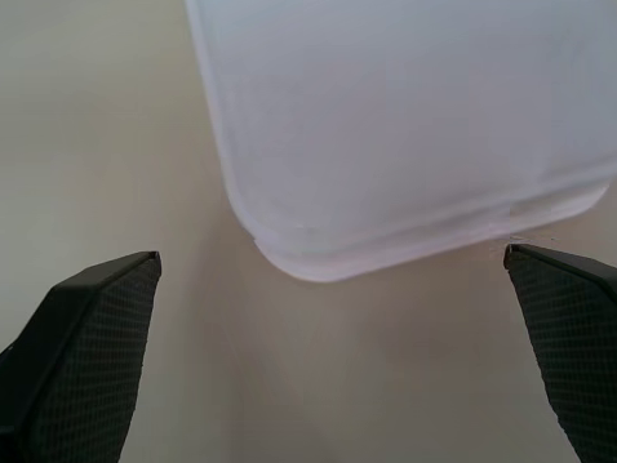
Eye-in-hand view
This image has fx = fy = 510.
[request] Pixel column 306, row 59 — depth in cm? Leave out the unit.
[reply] 11.3
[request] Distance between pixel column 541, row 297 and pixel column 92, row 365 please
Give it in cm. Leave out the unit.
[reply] 7.4
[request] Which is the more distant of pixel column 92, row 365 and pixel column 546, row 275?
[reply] pixel column 546, row 275
